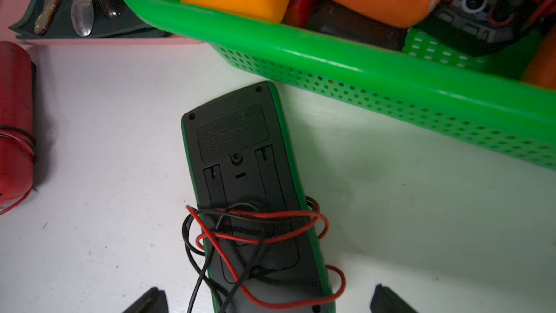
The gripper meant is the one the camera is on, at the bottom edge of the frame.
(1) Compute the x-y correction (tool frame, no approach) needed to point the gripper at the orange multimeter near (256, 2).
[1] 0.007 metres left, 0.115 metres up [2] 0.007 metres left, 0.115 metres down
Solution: 1
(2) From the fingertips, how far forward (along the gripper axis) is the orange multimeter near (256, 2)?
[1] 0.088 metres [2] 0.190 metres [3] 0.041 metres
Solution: 1
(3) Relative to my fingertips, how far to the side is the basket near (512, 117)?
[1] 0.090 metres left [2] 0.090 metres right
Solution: 2
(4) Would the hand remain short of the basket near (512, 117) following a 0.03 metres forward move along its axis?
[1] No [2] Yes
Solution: 1
